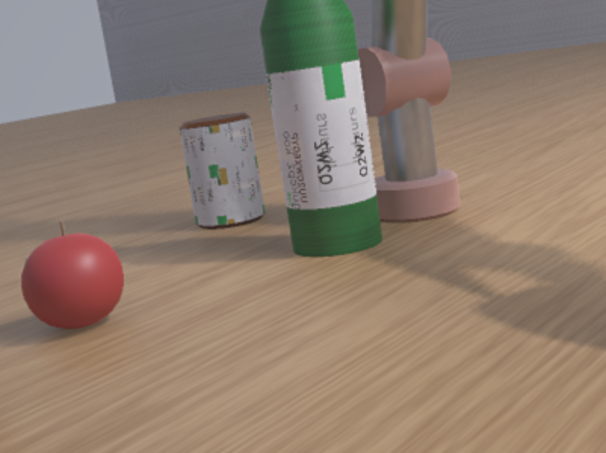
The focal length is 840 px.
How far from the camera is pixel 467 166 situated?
1.000 m

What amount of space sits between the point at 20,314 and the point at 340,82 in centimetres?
30.5

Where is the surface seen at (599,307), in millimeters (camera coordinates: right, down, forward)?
(165, 45, 476)

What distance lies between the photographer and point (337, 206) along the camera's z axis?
66.4 cm

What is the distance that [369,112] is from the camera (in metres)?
0.755

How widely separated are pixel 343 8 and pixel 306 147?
4.42 inches

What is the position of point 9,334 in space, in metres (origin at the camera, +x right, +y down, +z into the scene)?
(-0.208, 0.076, 0.587)

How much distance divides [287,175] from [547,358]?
311 mm

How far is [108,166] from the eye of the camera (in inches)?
63.46

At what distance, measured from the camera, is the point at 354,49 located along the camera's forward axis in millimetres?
661

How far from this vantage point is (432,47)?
74.8 centimetres

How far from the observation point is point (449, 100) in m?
1.929

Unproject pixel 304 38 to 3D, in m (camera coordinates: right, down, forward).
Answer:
(0.001, -0.144, 0.637)

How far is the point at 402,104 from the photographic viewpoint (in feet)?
2.436

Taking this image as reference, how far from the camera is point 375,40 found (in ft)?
2.421
